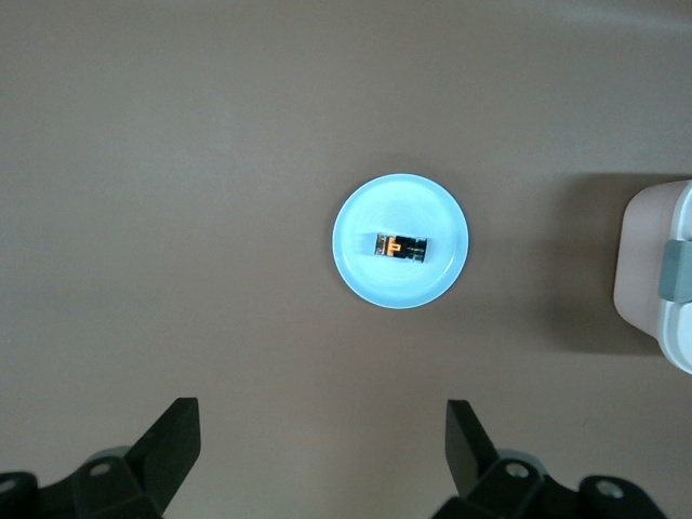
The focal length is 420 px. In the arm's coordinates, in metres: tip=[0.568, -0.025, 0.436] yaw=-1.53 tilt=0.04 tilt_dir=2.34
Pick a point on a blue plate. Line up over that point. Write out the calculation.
Blue plate: pixel (402, 204)
Going straight down, the gripper lands at: (351, 273)
Offset right in the image ~ 0.073 m
Offset up in the image ~ 0.095 m
Image right, in the arm's axes = (cos(yaw), sin(yaw)) = (cos(-1.53), sin(-1.53)) = (0.041, -0.999)
Image up, in the arm's axes = (-sin(yaw), cos(yaw)) = (0.999, 0.041)
Move = offset right * image right + offset up * image up = 0.073 * (0.041, -0.999) + 0.095 * (0.999, 0.041) = (0.098, -0.069) m
Target = tip + move = (0.568, -0.025) + (0.098, -0.069) = (0.666, -0.094) m
Distance to move = sqrt(0.098**2 + (-0.069)**2) = 0.120 m
Lined up before the move (within 0.02 m)? 0.120 >= 0.02, so no
